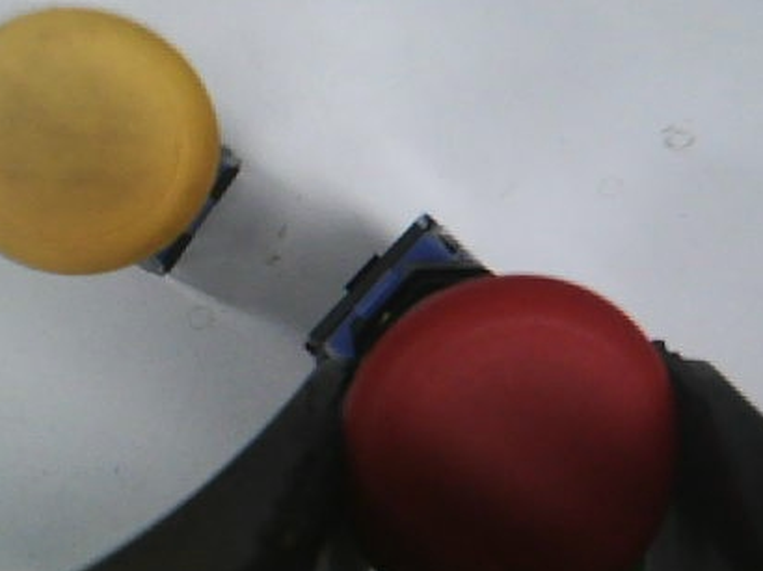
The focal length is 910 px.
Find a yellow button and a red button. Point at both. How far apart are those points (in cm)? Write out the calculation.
Yellow button: pixel (77, 131), depth ≈ 13.3 cm
Red button: pixel (510, 410), depth ≈ 10.3 cm
Offset in the image plane ≈ 7.1 cm
Depth offset = 13.3 − 10.3 = 3.0 cm
Total distance = √(offset in the image plane² + depth offset²) = √(7.1² + 3.0²) = 7.7 cm
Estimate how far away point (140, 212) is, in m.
0.136
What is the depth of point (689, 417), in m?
0.108
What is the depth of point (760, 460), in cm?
9.2
